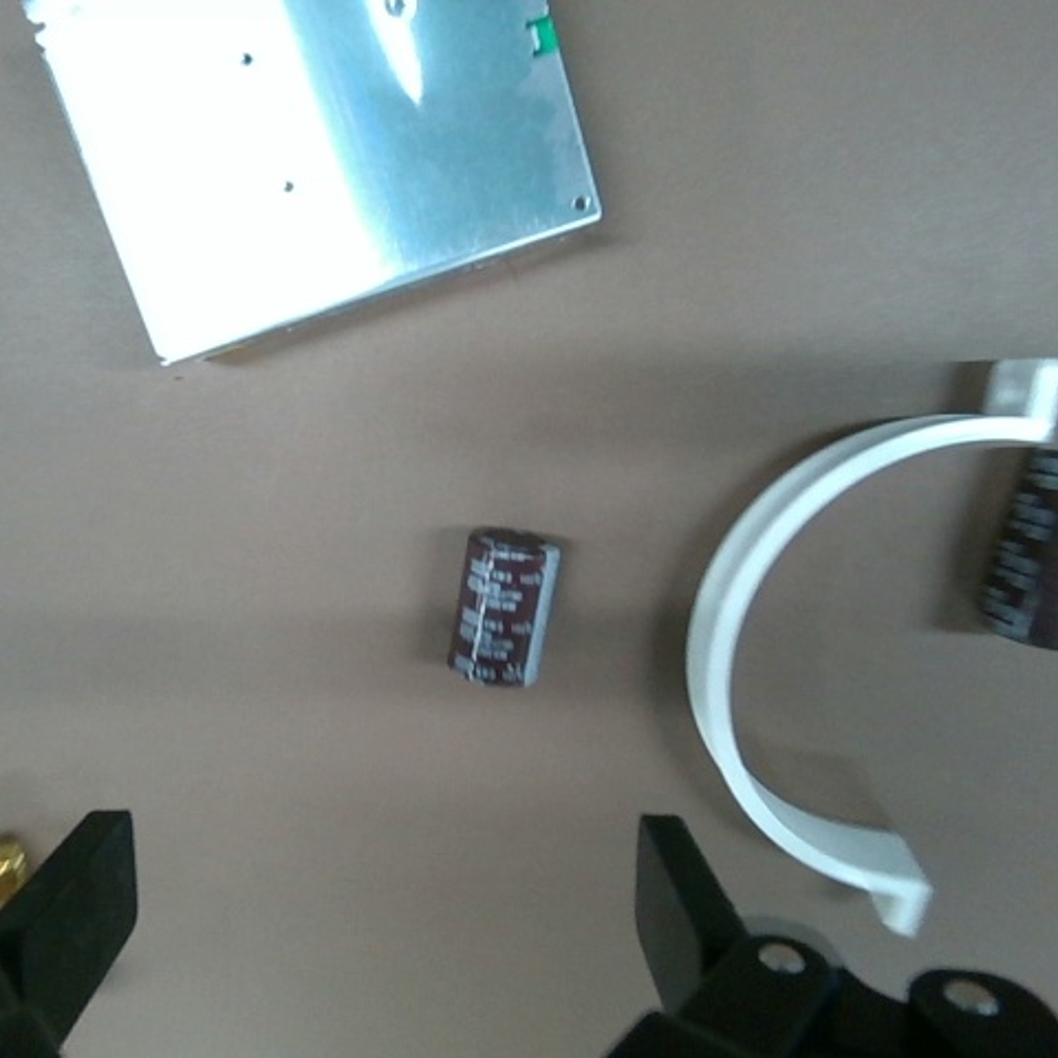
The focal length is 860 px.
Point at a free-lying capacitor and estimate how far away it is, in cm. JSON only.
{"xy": [503, 607], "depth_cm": 26.8}
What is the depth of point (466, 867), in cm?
32.4
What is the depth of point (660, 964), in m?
0.134
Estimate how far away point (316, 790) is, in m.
0.317
